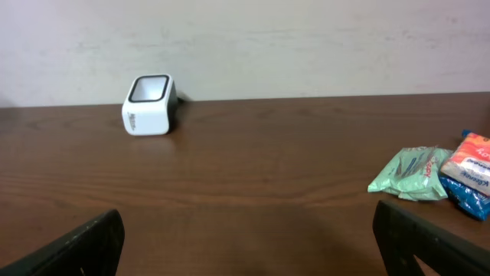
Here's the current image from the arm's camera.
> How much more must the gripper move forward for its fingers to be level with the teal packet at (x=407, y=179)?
18.8 cm along the approach axis.
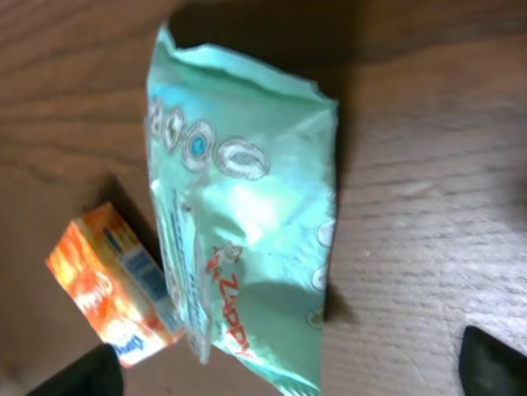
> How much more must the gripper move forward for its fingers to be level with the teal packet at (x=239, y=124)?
4.3 cm along the approach axis.
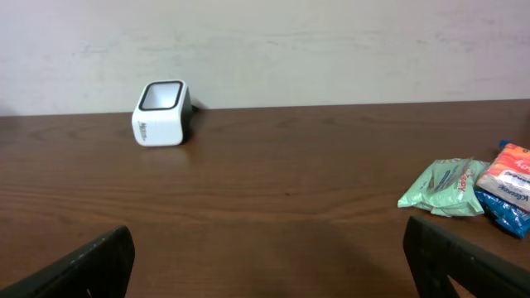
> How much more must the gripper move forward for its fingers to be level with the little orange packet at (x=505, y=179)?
17.7 cm along the approach axis.
